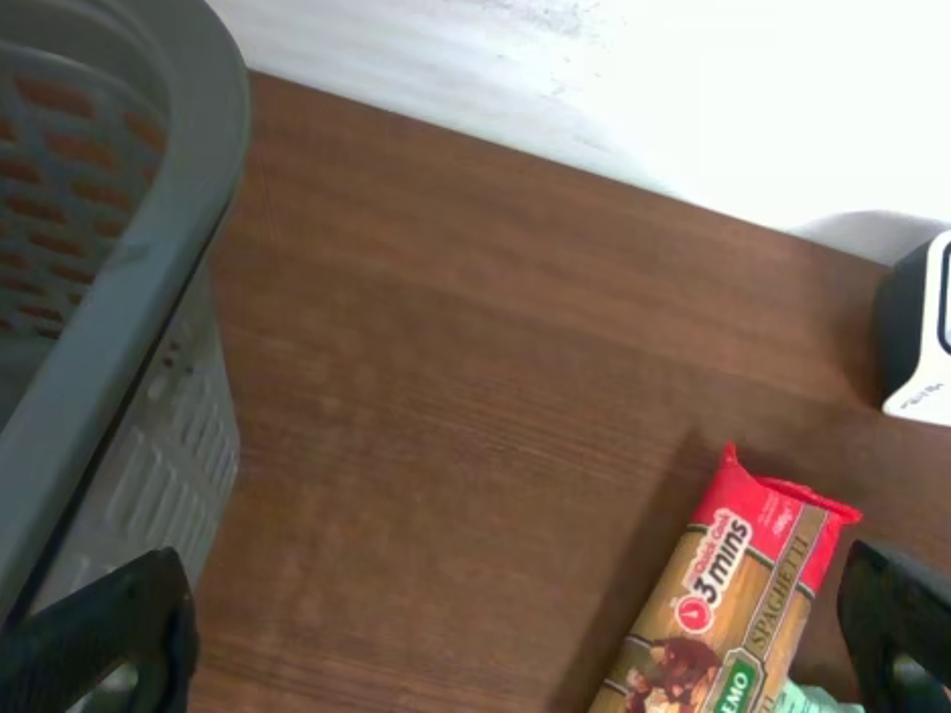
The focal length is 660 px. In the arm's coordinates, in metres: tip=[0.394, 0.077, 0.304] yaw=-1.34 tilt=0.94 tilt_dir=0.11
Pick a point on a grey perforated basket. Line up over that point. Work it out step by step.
Grey perforated basket: pixel (59, 90)
Going straight down, the gripper lands at: (421, 662)
Gap right in the picture ≈ -0.143 m
Gap up in the picture ≈ 0.163 m
Picture right, in the arm's axes = (cos(yaw), sin(yaw)) = (cos(-1.34), sin(-1.34)) = (0.229, -0.973)
Picture up, in the arm's axes = (-sin(yaw), cos(yaw)) = (0.973, 0.229)
Move = gap right × picture right + gap up × picture up = -0.143 × (0.229, -0.973) + 0.163 × (0.973, 0.229) = (0.126, 0.176) m
Target = tip + move = (0.394, 0.077) + (0.126, 0.176) = (0.520, 0.253) m
Distance to move = √(0.126² + 0.176²) = 0.216 m
Already lined up (within 0.02 m)? 0.216 ≥ 0.02, so no
